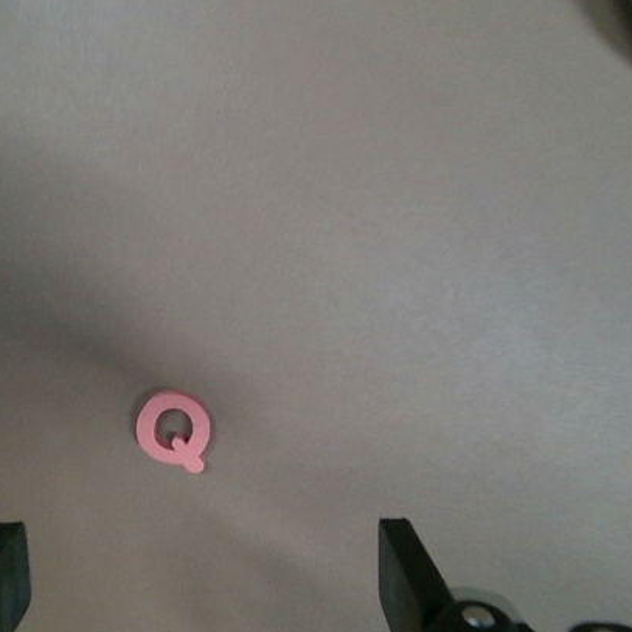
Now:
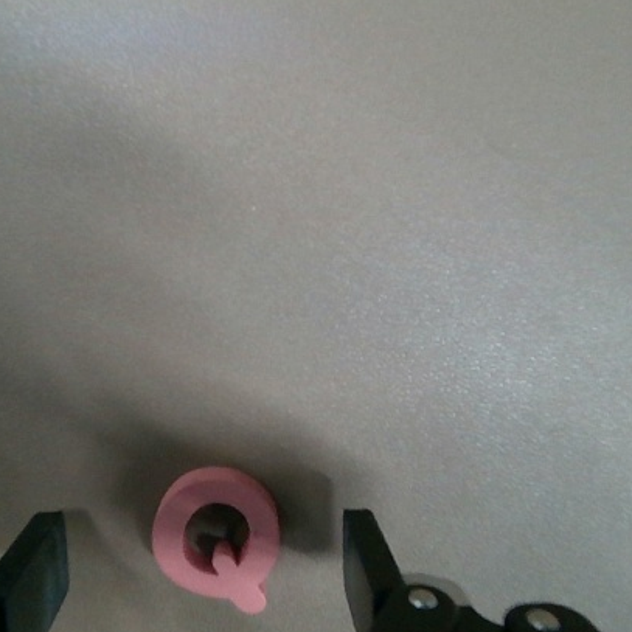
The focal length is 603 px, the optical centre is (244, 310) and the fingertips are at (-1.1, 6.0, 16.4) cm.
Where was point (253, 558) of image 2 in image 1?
[195, 439]
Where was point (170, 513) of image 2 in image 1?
[143, 413]
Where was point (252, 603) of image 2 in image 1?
[195, 466]
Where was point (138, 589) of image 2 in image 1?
[123, 455]
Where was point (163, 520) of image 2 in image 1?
[139, 418]
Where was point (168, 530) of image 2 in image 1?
[142, 423]
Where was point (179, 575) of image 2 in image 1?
[150, 450]
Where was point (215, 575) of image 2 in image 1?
[173, 450]
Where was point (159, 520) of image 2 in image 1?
[136, 418]
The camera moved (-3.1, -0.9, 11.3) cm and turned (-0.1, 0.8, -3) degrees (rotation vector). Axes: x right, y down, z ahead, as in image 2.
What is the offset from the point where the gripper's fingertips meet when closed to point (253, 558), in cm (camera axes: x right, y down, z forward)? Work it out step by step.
Same point in image 1: (195, 439)
Lens distortion: small
Without the rotation = (195, 439) rotated by (0.1, -0.8, 3) degrees = (180, 435)
Disparity in y = 435 - 558 = -123 px
Pixels from centre = 435 - 310 = 125 px
Depth = (focal length * move down - pixels from centre * move ahead) / disparity = (603 * (-0.9) - 125 * 11.3) / (-123) = (-542.7 - 1412.5) / (-123) = -1955.2 / (-123) = 15.9 cm
Right of the camera = (x - centre x) * depth / focal length = (253 - 244) * 15.9 / 603 = 0.2 cm
Down from the camera = (y - centre y) * depth / focal length = (558 - 310) * 15.9 / 603 = 6.5 cm
From the fingertips = (right, down, depth) - fingertips = (0.2, 6.5, 15.9) - (-1.1, 6.0, 16.4) = (1.3, 0.5, -0.5) cm
Between the fingers? yes
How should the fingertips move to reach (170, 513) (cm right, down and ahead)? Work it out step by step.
Same point in image 1: (143, 413)
Lens distortion: small
Without the rotation = (143, 413) rotated by (0.1, -0.8, 3) degrees = (129, 407)
Disparity in y = 407 - 513 = -106 px
Pixels from centre = 407 - 310 = 97 px
Depth = (focal length * move down - pixels from centre * move ahead) / disparity = (603 * (-0.9) - 97 * 11.3) / (-106) = (-542.7 - 1096.1) / (-106) = -1638.8 / (-106) = 15.5 cm
Right of the camera = (x - centre x) * depth / focal length = (170 - 244) * 15.5 / 603 = -1.9 cm
Down from the camera = (y - centre y) * depth / focal length = (513 - 310) * 15.5 / 603 = 5.2 cm
From the fingertips = (right, down, depth) - fingertips = (-1.9, 5.2, 15.5) - (-1.1, 6.0, 16.4) = (-0.8, -0.8, -0.9) cm
Between the fingers? yes
